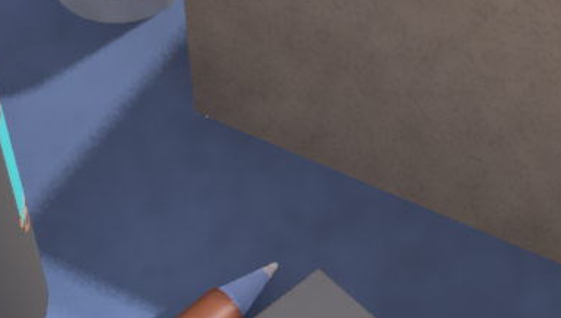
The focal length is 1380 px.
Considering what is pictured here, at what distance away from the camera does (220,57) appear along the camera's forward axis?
1.680 feet

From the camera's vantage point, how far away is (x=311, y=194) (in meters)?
0.518

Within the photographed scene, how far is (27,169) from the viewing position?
0.529 m

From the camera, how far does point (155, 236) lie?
0.507 m

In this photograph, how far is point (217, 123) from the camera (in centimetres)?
54.1

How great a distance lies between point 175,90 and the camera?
55.3 cm
